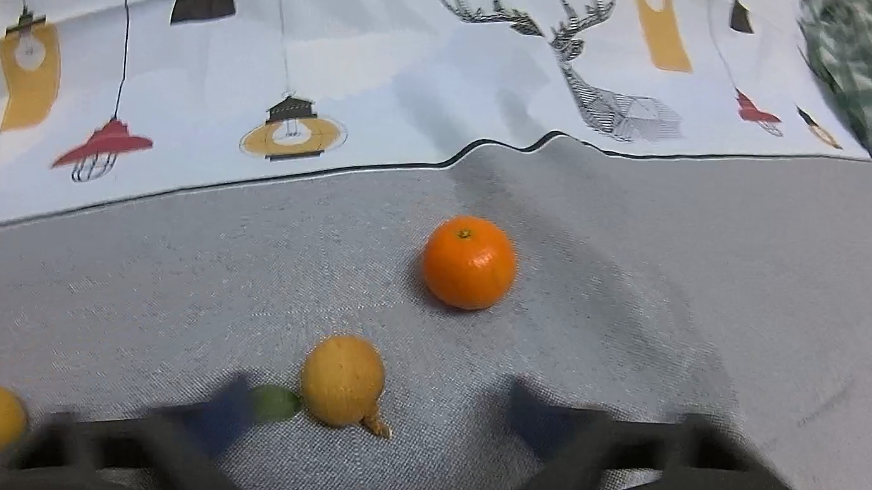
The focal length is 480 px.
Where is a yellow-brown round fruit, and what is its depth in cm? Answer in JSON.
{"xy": [344, 372], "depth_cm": 14.9}
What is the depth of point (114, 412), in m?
0.152
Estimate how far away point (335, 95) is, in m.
0.316
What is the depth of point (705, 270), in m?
0.202
